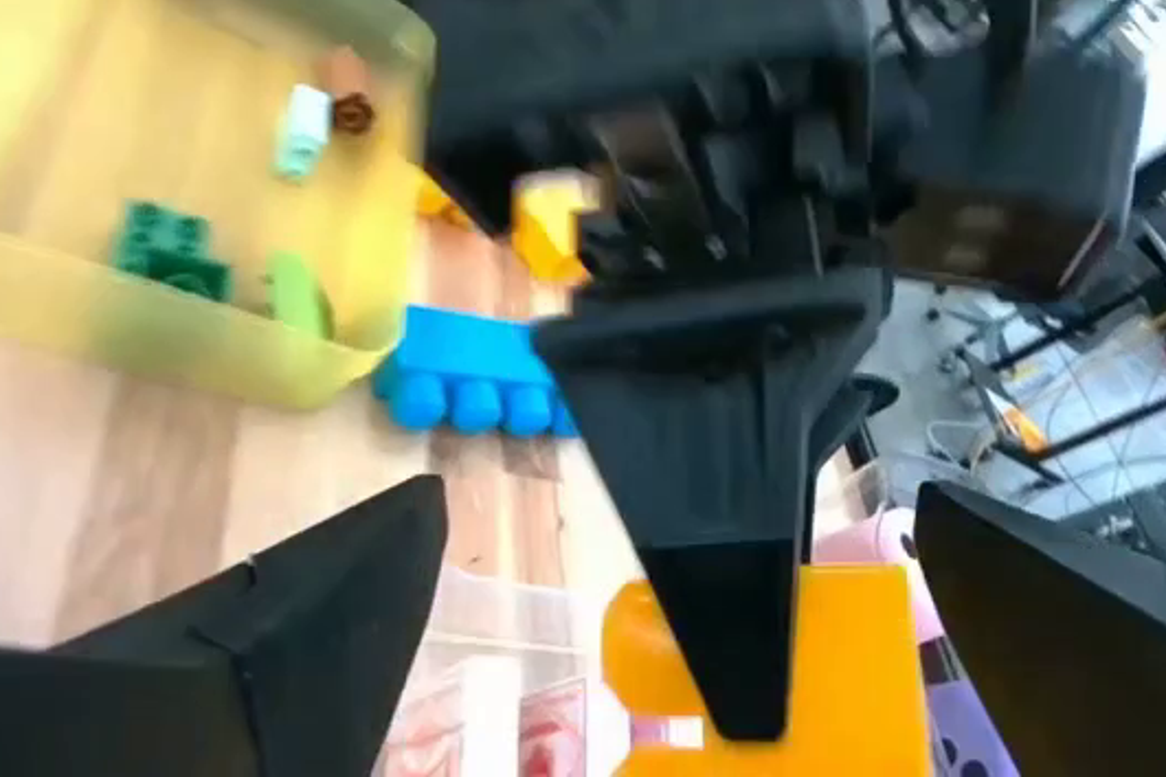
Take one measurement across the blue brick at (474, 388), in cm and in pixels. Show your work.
Physical size ≈ 6.3 cm
Endpoints: (471, 434), (481, 318)
Size in the image = sqrt((481 - 471)^2 + (434 - 318)^2) = 116 px
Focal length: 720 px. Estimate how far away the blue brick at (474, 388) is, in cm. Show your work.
Depth = focal length * physical size / size in the image = 720 * 6.3 / 116 = 39.1 cm
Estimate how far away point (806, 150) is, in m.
0.112
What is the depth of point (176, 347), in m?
0.274
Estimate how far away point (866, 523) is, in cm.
44.8
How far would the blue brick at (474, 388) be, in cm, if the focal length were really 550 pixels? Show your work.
Depth = focal length * physical size / size in the image = 550 * 6.3 / 116 = 29.9 cm
